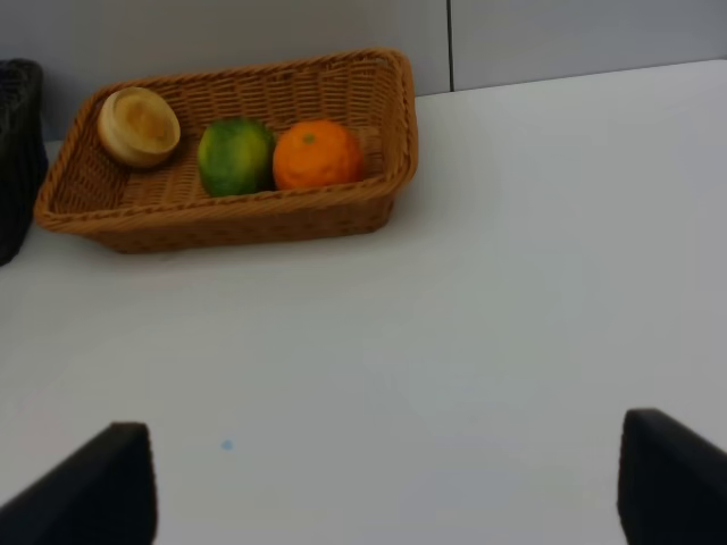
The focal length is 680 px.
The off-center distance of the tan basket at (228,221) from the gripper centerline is 0.105 m to the left.
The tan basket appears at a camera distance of 0.527 m.
